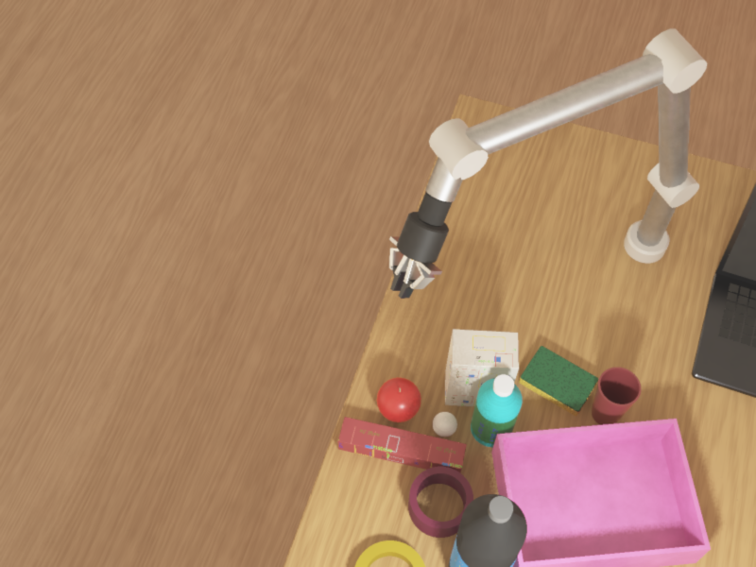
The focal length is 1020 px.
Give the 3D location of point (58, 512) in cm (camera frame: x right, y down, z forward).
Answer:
(-76.5, 54.8, 243.8)

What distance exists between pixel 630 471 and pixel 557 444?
12.7cm

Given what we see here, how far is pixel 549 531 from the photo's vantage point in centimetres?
157.9

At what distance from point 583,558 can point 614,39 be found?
7.075 ft

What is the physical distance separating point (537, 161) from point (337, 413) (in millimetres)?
939

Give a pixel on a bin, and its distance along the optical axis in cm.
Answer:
(603, 495), 160.9 cm

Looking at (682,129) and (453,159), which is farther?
(682,129)

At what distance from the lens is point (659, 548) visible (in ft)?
5.145

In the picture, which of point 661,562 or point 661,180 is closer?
point 661,562

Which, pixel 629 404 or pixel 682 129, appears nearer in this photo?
pixel 682 129

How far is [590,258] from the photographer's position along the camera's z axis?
6.019ft

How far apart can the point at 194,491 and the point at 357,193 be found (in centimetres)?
96.8

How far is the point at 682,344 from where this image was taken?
5.741 feet

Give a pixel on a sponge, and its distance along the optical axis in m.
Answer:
(558,380), 1.686 m

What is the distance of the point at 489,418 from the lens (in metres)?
1.557

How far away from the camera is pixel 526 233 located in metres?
1.859

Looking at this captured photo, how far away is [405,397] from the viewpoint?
1.622 m

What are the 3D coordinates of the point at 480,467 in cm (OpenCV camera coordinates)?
(16.4, 29.5, 163.3)

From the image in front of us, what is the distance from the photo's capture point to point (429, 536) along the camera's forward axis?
1576mm
